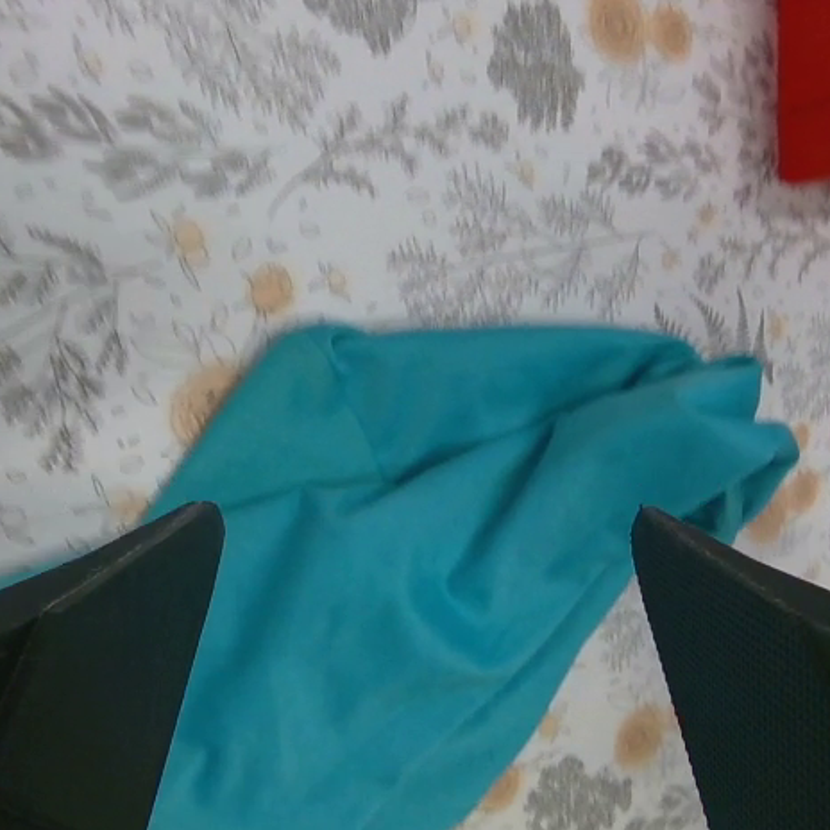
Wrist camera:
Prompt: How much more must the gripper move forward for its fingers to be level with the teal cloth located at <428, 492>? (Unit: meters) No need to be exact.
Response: 0.10 m forward.

